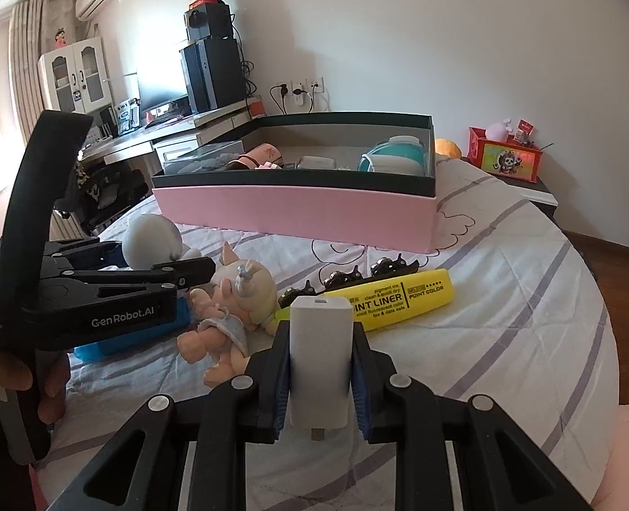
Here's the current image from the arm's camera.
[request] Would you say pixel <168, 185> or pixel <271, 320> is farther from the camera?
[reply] From the camera's viewpoint, the farther of pixel <168, 185> and pixel <271, 320> is pixel <168, 185>.
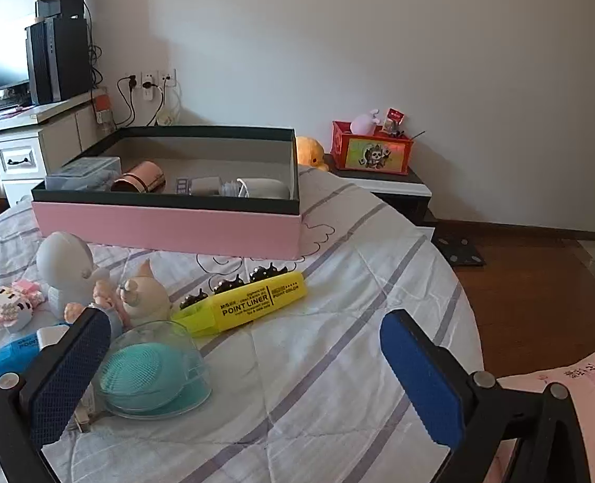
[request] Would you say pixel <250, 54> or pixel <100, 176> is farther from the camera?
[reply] From the camera's viewpoint, the farther of pixel <250, 54> and pixel <100, 176> is pixel <250, 54>.
